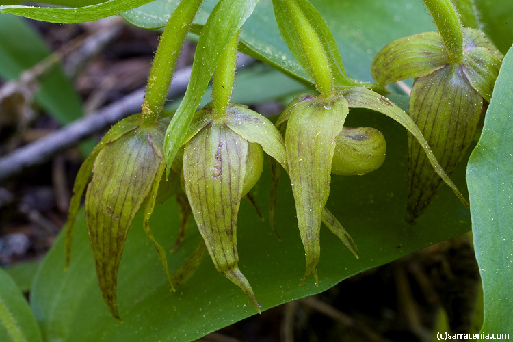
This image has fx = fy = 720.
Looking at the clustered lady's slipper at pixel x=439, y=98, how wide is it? roughly 1.5 cm
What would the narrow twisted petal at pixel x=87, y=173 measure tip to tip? I'd put the narrow twisted petal at pixel x=87, y=173 at 2.2 cm.
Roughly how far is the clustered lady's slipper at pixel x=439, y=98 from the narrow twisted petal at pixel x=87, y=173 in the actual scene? About 4.8 cm.
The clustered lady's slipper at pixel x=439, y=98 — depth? Close to 9.1 cm.
